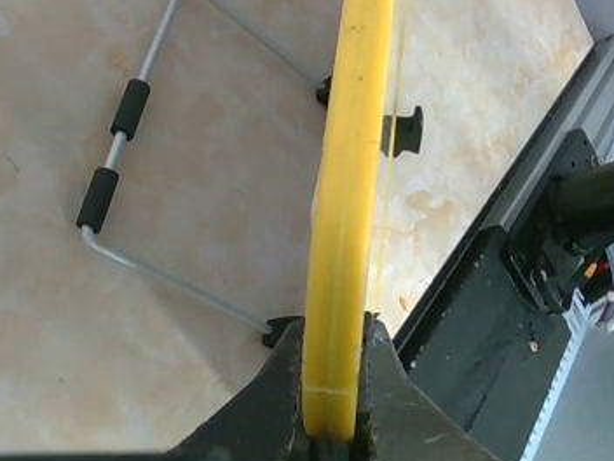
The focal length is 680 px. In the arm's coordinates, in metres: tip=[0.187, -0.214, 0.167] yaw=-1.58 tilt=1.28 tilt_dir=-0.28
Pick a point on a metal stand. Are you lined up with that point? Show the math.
Metal stand: pixel (105, 178)
Spot straight below the gripper: (63, 390)
Gap right in the picture ≈ 0.004 m
Gap up in the picture ≈ 0.087 m
Picture right, in the arm's axes = (cos(yaw), sin(yaw)) = (cos(-1.58), sin(-1.58)) = (-0.009, -1.000)
Picture up, in the arm's axes = (-sin(yaw), cos(yaw)) = (1.000, -0.009)
Move = gap right × picture right + gap up × picture up = 0.004 × (-0.009, -1.000) + 0.087 × (1.000, -0.009) = (0.087, -0.005) m
New position = tip + move = (0.187, -0.214) + (0.087, -0.005) = (0.274, -0.219) m
Distance to move = √(0.087² + (-0.005)²) = 0.087 m
Lined up (within 0.02 m)? 0.087 ≥ 0.02, so no
